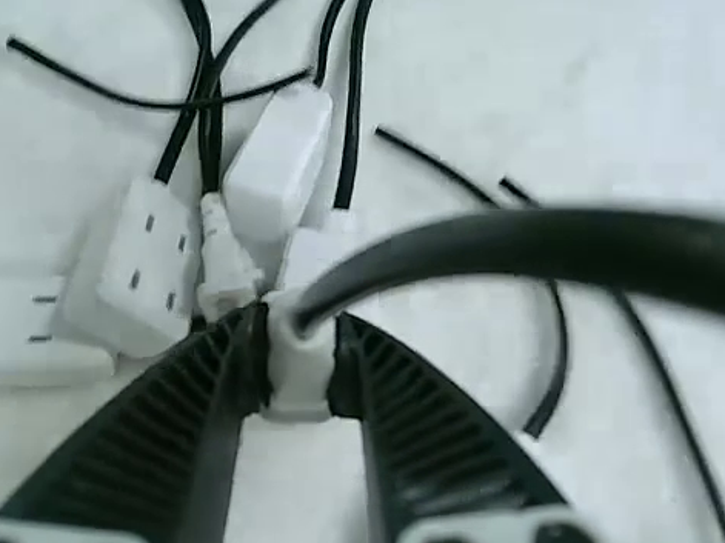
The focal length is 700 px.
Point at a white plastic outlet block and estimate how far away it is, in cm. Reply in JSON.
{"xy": [274, 171], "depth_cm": 21.7}
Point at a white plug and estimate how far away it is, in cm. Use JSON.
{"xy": [130, 288], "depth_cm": 19.7}
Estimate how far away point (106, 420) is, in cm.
9.7
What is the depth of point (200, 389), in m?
0.11
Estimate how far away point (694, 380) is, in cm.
20.4
